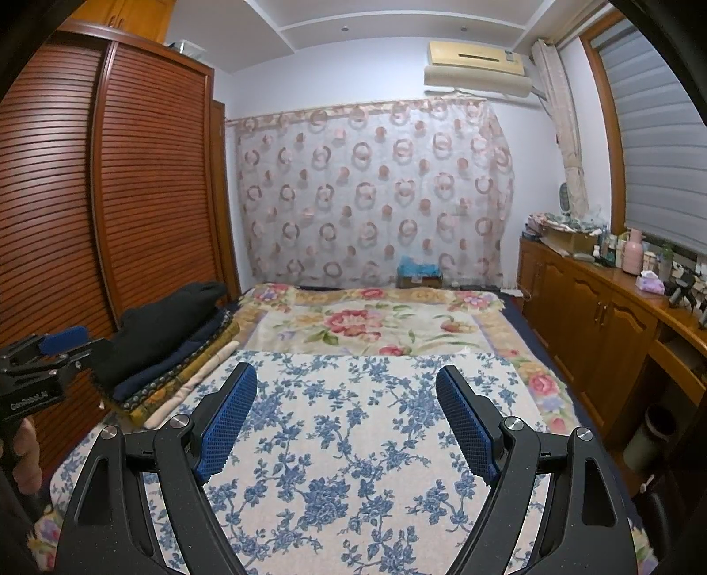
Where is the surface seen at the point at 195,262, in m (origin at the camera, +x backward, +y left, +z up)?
(-1.178, 0.730, 0.149)

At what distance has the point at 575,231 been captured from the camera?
3.734 feet

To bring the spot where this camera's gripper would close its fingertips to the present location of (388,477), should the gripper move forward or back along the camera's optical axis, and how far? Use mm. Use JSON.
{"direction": "forward", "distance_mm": 122}

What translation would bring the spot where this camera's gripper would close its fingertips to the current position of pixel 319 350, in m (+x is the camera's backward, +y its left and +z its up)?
(-0.890, 0.101, -0.180)

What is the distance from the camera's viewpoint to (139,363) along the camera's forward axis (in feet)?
1.055

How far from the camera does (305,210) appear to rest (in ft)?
6.996

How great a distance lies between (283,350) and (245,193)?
5.550 ft

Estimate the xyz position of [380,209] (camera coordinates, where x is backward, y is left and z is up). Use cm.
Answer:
(-204.5, -27.0, 64.4)

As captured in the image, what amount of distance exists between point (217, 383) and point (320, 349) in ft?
2.021

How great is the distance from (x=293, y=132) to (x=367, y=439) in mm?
2243

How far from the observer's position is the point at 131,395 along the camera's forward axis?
11.48 inches

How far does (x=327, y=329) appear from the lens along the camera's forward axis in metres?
1.183

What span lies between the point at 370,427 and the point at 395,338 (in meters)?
0.769

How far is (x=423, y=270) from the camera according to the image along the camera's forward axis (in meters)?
2.003

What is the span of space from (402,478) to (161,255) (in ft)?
3.790

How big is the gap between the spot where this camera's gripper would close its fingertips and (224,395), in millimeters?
61

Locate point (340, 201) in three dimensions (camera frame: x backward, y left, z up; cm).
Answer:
(-206.8, 3.6, 71.8)

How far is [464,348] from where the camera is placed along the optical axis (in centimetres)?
94.7

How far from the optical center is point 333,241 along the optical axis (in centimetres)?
218.3

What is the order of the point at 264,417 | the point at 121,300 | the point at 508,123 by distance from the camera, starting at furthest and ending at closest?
the point at 508,123 > the point at 121,300 > the point at 264,417

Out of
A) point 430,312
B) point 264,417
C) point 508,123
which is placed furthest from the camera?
point 508,123

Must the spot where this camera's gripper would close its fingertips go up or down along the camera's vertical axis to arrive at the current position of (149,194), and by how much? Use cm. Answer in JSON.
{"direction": "up", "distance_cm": 43.6}

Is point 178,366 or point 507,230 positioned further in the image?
point 507,230

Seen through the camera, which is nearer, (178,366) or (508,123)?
(178,366)

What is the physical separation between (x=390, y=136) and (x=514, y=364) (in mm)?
1780

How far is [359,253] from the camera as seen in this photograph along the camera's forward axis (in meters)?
2.181

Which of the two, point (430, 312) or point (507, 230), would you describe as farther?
point (507, 230)
